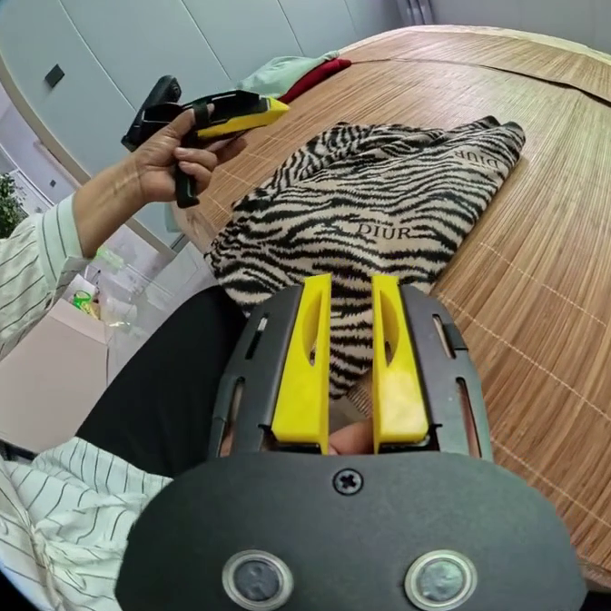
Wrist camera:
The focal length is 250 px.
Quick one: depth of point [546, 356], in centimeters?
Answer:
About 12.8 centimeters.
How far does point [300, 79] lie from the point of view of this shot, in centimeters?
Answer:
About 56.9 centimeters.
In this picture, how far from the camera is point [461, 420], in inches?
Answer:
About 2.2 inches.
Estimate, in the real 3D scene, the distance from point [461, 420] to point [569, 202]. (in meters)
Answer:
About 0.287 meters.
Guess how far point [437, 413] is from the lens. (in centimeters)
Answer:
About 6.0 centimeters.
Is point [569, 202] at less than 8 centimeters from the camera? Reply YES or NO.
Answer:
NO.
